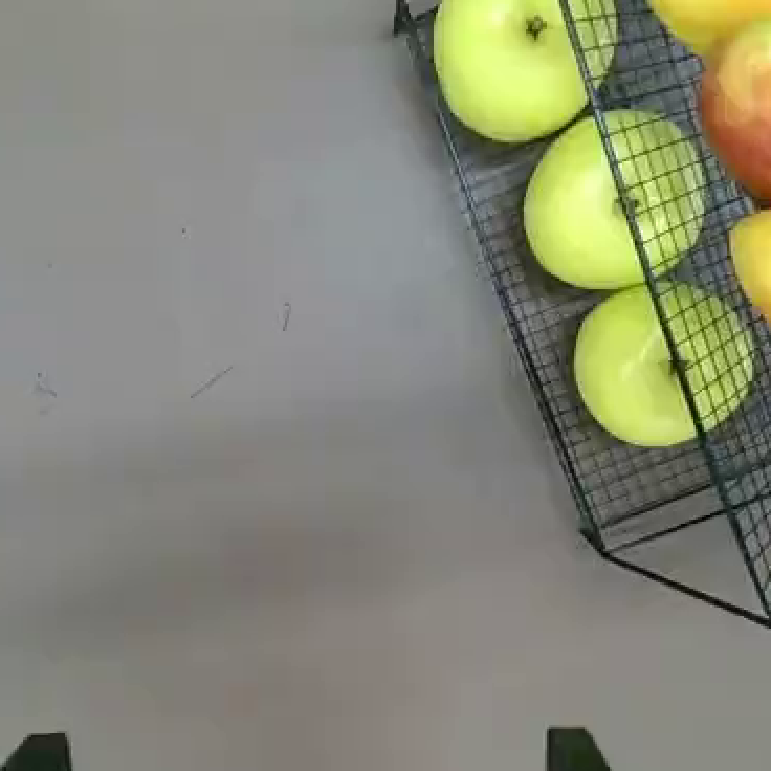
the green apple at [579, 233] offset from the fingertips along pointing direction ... 358 mm
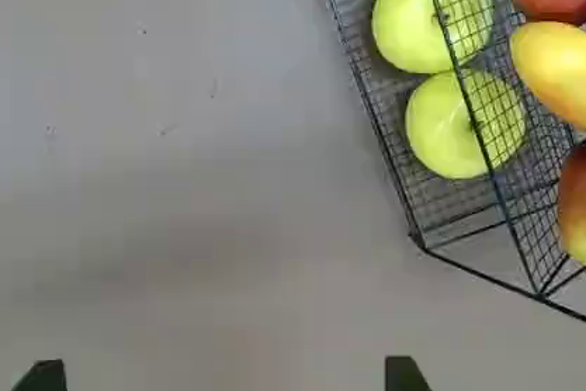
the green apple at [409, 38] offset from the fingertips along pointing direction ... 361 mm
